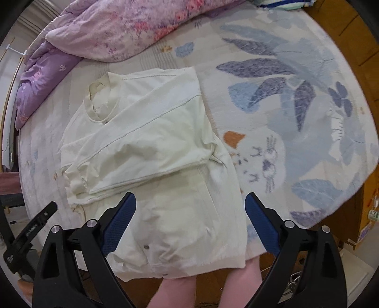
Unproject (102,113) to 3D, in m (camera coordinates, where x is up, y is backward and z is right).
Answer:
(0.121, -0.366, -0.258)

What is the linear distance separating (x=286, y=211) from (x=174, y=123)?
0.374m

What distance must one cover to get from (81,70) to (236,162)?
0.681 meters

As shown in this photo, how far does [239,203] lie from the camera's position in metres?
0.305

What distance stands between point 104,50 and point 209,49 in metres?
0.372

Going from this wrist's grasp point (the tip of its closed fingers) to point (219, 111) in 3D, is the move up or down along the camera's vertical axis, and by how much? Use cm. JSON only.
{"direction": "up", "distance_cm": 13.9}

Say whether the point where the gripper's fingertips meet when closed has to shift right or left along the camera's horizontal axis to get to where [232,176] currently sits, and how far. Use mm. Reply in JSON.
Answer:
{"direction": "right", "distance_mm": 93}

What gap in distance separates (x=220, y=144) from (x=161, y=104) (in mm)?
172

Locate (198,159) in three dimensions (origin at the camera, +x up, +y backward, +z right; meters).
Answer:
(-0.011, -0.314, 0.020)

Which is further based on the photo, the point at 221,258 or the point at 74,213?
the point at 74,213

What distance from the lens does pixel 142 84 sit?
36.1cm

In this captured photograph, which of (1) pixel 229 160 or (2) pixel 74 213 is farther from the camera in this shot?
(2) pixel 74 213

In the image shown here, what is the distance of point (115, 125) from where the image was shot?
0.359m

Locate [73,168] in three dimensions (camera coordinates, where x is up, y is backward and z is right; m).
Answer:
(-0.044, -0.353, -0.364)

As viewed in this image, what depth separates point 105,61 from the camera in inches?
15.15

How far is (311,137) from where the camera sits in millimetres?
304

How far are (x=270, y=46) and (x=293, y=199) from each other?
1.579ft

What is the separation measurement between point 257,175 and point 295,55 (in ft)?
1.444

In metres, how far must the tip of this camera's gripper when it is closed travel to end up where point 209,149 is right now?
0.190

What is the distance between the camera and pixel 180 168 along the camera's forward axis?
0.319m

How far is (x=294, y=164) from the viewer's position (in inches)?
12.23

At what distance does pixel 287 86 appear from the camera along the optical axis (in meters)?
0.318

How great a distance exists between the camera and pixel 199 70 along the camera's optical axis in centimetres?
35.1

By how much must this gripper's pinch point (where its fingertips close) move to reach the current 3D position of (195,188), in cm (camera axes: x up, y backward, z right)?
(-4.1, -19.5, 1.3)
